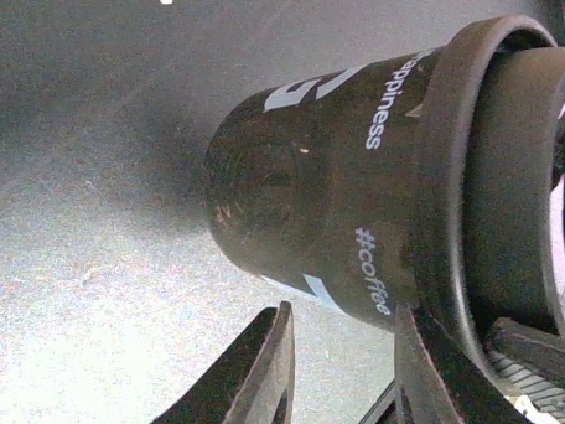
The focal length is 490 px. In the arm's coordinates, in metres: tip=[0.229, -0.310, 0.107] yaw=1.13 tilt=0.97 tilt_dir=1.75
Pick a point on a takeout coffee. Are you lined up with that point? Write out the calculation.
Takeout coffee: pixel (340, 186)
Where the gripper would land if lowered vertically: (115, 273)
Gap right in the image ≈ 0.007 m
Gap up in the image ≈ 0.029 m
Image right, in the arm's axes = (cos(yaw), sin(yaw)) = (cos(1.13), sin(1.13)) = (0.427, 0.904)
Image up, in the arm's axes = (-sin(yaw), cos(yaw)) = (-0.904, 0.427)
Move = gap right × image right + gap up × image up = 0.007 × (0.427, 0.904) + 0.029 × (-0.904, 0.427) = (-0.023, 0.019) m
Target = tip + move = (0.229, -0.310) + (-0.023, 0.019) = (0.206, -0.291) m
Length of the move = √((-0.023)² + 0.019²) = 0.030 m
Lined up (within 0.02 m)? 0.030 ≥ 0.02, so no
